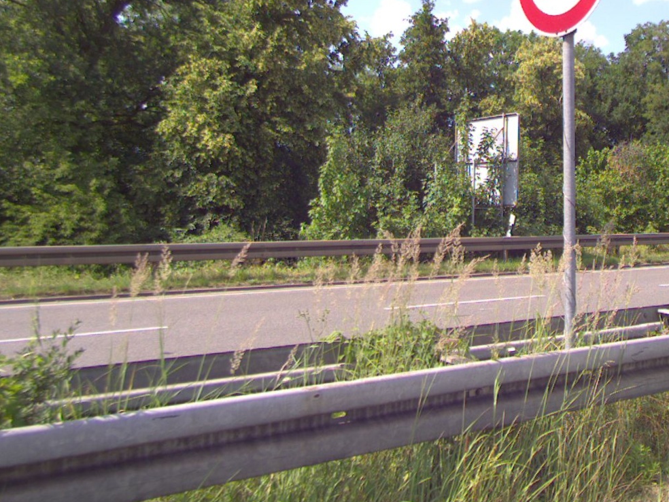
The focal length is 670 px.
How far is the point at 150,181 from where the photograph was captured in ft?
68.5

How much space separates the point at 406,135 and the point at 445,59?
26.8 metres

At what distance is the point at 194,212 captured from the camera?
20.6 metres

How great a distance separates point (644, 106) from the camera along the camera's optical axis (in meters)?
52.4

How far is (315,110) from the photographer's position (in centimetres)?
2096

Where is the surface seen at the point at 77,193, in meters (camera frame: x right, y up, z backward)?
(-6.91, 1.57, -19.76)

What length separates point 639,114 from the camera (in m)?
53.3

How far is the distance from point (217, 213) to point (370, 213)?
15.4ft

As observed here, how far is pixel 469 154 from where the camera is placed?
1787 cm

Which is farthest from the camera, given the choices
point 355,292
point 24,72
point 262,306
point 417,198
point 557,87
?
point 557,87

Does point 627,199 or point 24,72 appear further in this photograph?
point 627,199

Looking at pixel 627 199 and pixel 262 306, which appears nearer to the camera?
pixel 262 306

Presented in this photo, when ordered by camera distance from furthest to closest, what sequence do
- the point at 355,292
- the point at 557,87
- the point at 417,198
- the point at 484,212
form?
the point at 557,87 → the point at 417,198 → the point at 484,212 → the point at 355,292

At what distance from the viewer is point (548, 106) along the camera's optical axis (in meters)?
40.0

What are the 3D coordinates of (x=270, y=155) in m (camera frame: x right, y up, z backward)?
(-2.12, 3.16, -23.45)

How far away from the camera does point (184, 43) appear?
68.6 feet

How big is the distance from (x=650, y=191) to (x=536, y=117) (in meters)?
20.5

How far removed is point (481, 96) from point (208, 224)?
23836 mm

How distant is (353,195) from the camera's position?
16793 mm

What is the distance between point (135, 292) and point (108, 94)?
42.1 ft

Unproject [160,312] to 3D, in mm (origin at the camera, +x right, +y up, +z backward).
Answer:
(-2242, -756, -9456)

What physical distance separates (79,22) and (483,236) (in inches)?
721

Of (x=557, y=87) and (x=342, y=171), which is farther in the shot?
(x=557, y=87)
